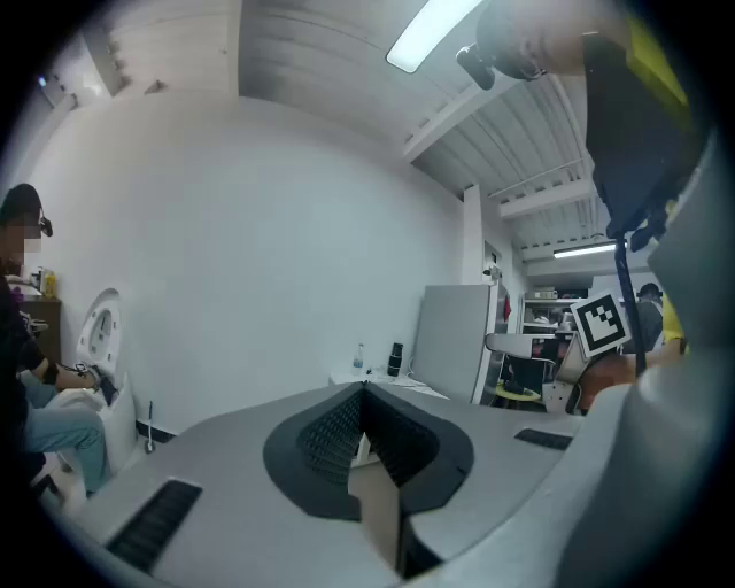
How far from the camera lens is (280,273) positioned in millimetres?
970

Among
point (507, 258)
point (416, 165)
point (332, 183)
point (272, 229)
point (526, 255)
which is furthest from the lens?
point (526, 255)

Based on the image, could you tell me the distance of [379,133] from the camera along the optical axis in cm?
133.3

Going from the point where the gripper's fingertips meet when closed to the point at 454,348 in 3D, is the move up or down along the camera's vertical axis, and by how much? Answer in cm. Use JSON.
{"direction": "down", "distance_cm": 30.4}

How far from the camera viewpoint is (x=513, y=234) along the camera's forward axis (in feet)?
7.951

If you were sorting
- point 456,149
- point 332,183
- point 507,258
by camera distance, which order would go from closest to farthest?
point 332,183 → point 456,149 → point 507,258

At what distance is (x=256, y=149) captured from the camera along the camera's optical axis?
34.09 inches

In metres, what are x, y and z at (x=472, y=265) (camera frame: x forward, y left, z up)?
(1.654, -1.093, 0.301)

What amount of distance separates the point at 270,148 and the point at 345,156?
0.568m

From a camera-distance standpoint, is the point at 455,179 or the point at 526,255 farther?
the point at 526,255

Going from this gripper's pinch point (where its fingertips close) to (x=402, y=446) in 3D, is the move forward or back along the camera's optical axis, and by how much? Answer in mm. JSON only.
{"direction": "back", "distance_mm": 41}

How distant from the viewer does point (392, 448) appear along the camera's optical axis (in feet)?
0.247

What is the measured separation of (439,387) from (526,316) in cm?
295.3

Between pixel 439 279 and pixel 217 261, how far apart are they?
1.724 metres

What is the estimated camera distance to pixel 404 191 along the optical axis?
1428 mm

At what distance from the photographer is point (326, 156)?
1.099 metres

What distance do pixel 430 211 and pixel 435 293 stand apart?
87.5cm

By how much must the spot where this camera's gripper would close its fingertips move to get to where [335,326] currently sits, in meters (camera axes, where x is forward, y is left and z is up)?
(1.008, 0.221, -0.159)

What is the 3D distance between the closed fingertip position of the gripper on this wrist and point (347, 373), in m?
1.157

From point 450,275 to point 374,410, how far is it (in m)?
1.806

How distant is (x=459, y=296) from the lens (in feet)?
3.600

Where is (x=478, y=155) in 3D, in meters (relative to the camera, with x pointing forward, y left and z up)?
(1.343, -1.146, 1.452)

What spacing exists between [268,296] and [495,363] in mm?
1501

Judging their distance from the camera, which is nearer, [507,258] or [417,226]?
[417,226]

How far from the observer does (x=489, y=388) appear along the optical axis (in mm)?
946

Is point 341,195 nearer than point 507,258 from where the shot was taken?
Yes

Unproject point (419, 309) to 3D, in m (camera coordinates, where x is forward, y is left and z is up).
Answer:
(1.458, -0.442, -0.130)
